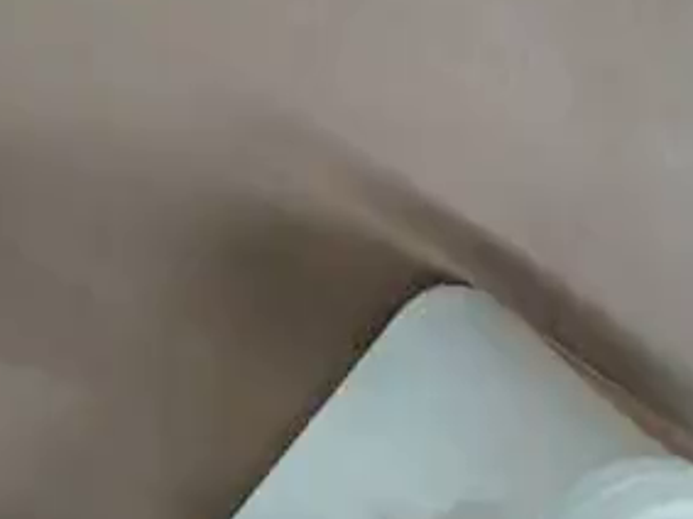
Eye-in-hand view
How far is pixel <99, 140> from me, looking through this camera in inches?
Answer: 8.6
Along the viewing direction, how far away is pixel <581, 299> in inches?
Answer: 10.4
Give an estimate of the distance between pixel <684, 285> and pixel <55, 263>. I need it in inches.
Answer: 6.7
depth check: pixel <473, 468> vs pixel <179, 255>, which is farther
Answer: pixel <179, 255>
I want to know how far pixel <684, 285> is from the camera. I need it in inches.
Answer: 10.6
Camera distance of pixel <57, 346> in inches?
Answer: 9.2
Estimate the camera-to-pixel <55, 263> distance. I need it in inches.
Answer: 8.9
